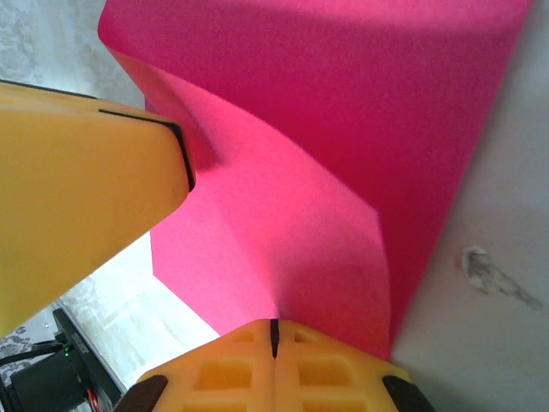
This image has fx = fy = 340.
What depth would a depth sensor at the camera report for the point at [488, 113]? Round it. 4 cm
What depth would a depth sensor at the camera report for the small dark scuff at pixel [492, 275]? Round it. 5 cm
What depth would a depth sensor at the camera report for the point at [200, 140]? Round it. 9 cm
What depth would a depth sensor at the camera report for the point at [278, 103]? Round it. 7 cm
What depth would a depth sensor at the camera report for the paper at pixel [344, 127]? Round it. 6 cm
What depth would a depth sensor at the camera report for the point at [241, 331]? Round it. 8 cm
